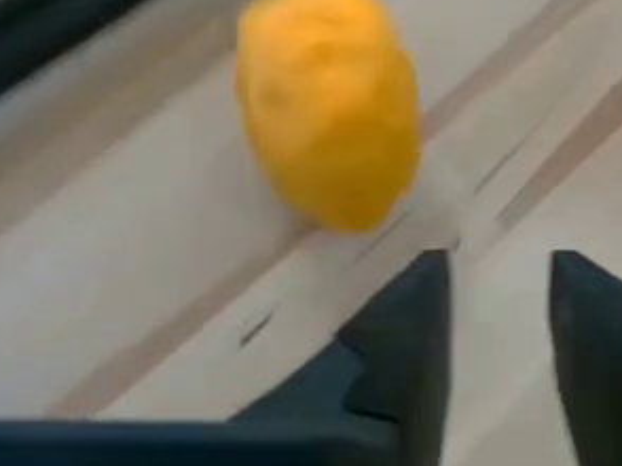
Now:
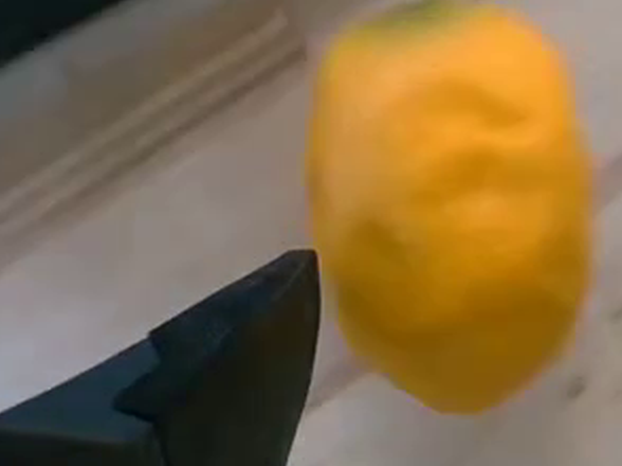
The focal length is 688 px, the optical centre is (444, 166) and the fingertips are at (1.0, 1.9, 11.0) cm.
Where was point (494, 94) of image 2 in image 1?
[334, 13]
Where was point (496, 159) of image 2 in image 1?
[338, 45]
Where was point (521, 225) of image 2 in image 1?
[360, 77]
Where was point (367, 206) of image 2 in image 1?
[268, 80]
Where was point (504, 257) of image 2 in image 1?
[351, 98]
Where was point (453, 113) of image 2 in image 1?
[311, 25]
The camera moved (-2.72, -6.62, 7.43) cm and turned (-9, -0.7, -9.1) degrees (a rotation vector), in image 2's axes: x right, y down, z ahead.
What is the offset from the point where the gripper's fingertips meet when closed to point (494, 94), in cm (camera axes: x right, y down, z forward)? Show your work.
In image 1: (334, 13)
Lens distortion: small
With the camera's turn undone = (334, 13) rotated by (9, 0.7, 9.1) degrees = (373, -121)
Disparity in y = -121 - 94 = -215 px
Pixels from centre = -121 - 166 = -287 px
Depth = (focal length * move down - pixels from centre * move ahead) / disparity = (688 * (-6.62) - (-287) * 7.43) / (-215) = (-4554.56 - (-2132.41)) / (-215) = -2422.15 / (-215) = 11.3 cm
Right of the camera = (x - centre x) * depth / focal length = (494 - 444) * 11.3 / 688 = 0.8 cm
Down from the camera = (y - centre y) * depth / focal length = (94 - 166) * 11.3 / 688 = -1.2 cm
Offset = (right, down, depth) - fingertips = (0.8, -1.2, 11.3) - (1.0, 1.9, 11.0) = (-0.2, -3.1, 0.3) cm
Is that point where the fingertips would close? no
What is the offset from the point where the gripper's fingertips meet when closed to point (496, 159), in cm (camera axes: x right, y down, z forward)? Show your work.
In image 1: (338, 45)
Lens distortion: small
With the camera's turn undone = (338, 45) rotated by (9, 0.7, 9.1) degrees = (372, -85)
Disparity in y = -85 - 159 = -244 px
Pixels from centre = -85 - 166 = -251 px
Depth = (focal length * move down - pixels from centre * move ahead) / disparity = (688 * (-6.62) - (-251) * 7.43) / (-244) = (-4554.56 - (-1864.93)) / (-244) = -2689.63 / (-244) = 11.0 cm
Right of the camera = (x - centre x) * depth / focal length = (496 - 444) * 11.0 / 688 = 0.8 cm
Down from the camera = (y - centre y) * depth / focal length = (159 - 166) * 11.0 / 688 = -0.1 cm
Offset = (right, down, depth) - fingertips = (0.8, -0.1, 11.0) - (1.0, 1.9, 11.0) = (-0.2, -2.0, 0.0) cm
Is that point where the fingertips would close? no
